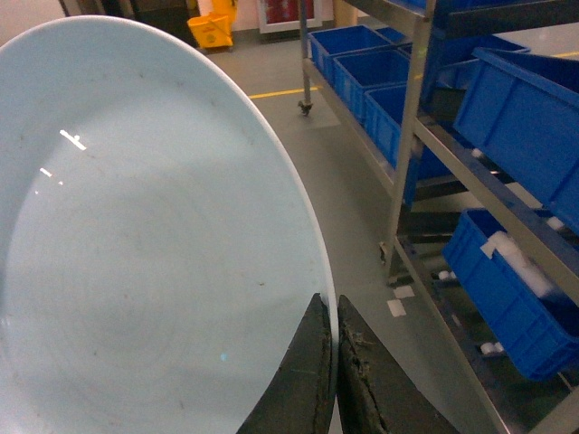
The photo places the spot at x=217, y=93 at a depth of ten centimetres.
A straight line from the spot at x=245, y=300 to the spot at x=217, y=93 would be six centimetres long.
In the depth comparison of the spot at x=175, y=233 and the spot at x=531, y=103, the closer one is the spot at x=175, y=233.
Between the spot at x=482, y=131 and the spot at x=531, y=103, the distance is twelve centimetres.
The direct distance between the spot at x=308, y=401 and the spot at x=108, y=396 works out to eleven centimetres.
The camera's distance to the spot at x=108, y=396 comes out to fourteen centimetres.
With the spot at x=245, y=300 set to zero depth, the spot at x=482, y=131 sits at sixty-four centimetres.
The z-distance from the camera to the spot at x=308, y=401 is six centimetres.
